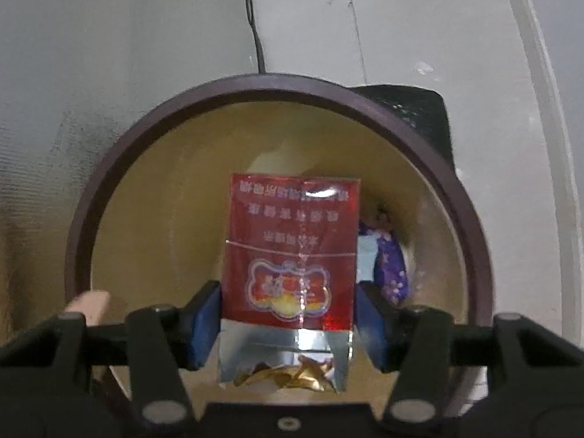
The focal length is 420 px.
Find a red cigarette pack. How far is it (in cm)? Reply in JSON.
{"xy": [292, 246], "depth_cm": 14.4}
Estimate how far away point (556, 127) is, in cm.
60.2
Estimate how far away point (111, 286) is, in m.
0.266
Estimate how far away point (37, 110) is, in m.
0.279
